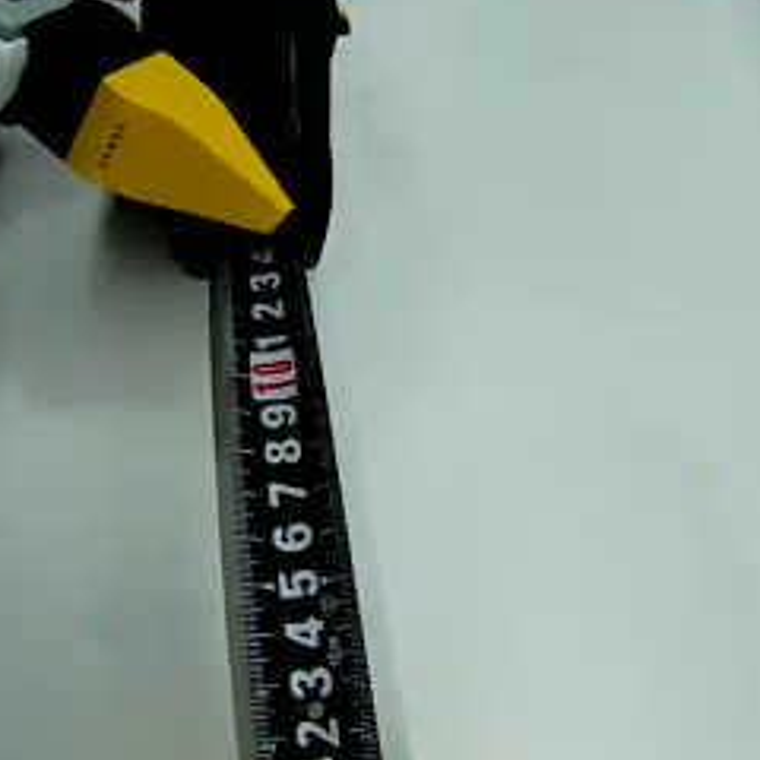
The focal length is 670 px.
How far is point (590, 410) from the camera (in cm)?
16.3
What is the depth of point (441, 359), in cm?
16.9
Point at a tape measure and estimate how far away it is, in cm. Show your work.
Position in the image: (286, 555)
Edge pixels: (226, 559), (345, 541)
Apparent size = sqrt((345 - 226)^2 + (559 - 541)^2) = 120 px
Physical size: about 2.2 cm
Distance from the camera = focal length * physical size / apparent size = 670 * 2.2 / 120 = 12.3 cm
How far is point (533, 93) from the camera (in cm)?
22.1
